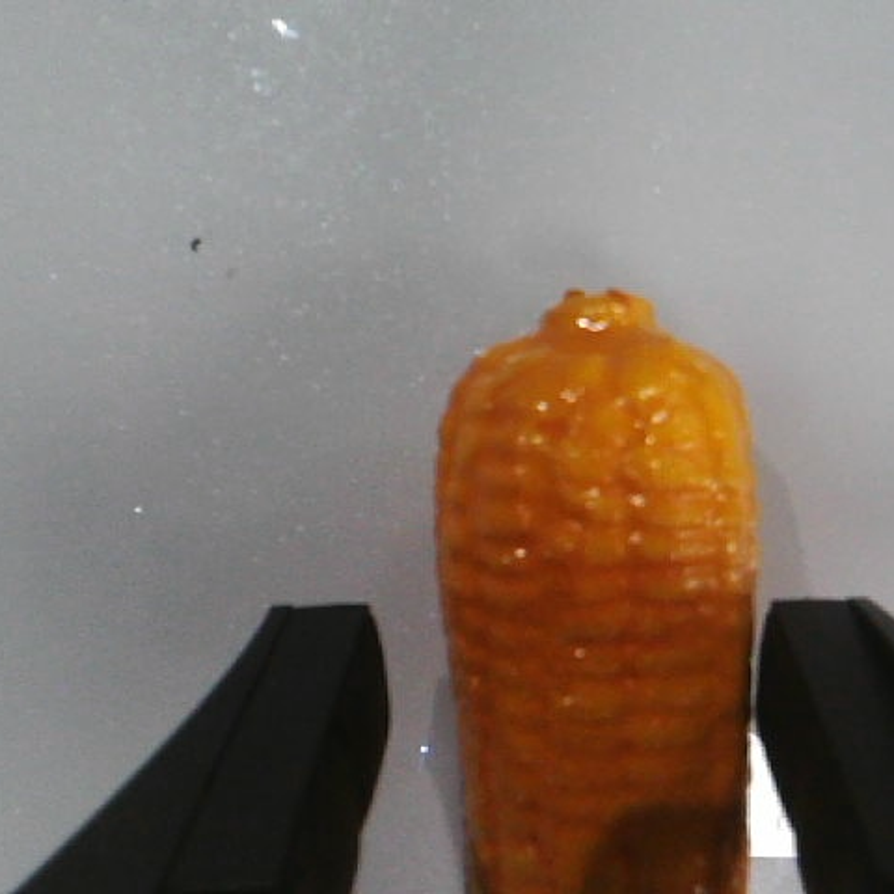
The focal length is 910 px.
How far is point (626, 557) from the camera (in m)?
0.105
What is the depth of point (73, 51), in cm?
15.3
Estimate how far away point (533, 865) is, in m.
0.110
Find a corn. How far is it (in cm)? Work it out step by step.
Location: (598, 526)
Opposite edges: (442, 592), (751, 592)
Span in the image = 751 - 442 = 309 px
Physical span: about 3.8 cm
Depth = focal length * physical span / span in the image = 910 * 3.8 / 309 = 11.2 cm
